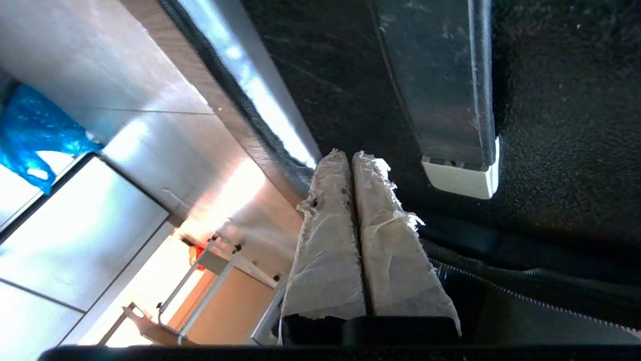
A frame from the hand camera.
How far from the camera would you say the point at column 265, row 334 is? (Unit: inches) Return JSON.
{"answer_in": 51}
